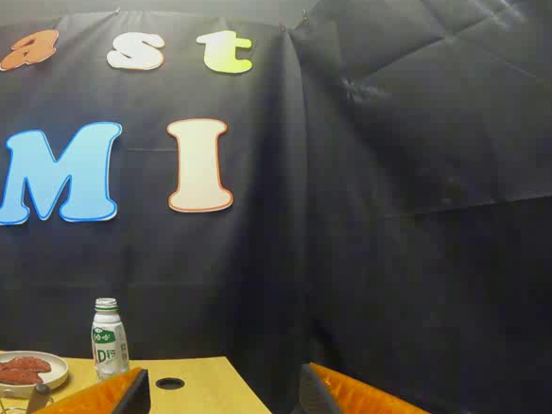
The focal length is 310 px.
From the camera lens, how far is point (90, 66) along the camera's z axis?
0.76 metres

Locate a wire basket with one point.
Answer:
[11, 406]

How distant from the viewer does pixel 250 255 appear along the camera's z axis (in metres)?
0.77

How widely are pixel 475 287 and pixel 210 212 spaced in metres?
0.62

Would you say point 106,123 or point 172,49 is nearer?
point 106,123

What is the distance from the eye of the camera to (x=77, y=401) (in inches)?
3.07

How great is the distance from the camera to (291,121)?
0.90 m

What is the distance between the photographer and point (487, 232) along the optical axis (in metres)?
0.42

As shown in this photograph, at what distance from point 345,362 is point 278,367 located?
0.18 meters

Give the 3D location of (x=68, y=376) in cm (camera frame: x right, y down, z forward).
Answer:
(-36.5, 34.1, 38.0)

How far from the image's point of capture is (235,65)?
0.94 meters

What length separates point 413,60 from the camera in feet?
1.80

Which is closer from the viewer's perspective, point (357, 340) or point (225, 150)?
point (357, 340)

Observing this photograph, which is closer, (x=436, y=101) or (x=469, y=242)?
(x=469, y=242)

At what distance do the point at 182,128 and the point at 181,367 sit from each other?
68.1 centimetres

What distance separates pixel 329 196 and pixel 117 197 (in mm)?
528

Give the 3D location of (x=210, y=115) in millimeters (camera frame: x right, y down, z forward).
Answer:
(-179, -306, 848)

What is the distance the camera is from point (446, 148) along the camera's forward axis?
1.633 ft

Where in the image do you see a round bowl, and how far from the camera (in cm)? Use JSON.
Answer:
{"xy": [21, 370], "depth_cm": 32.9}

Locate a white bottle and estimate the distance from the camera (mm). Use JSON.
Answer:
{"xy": [108, 339], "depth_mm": 380}
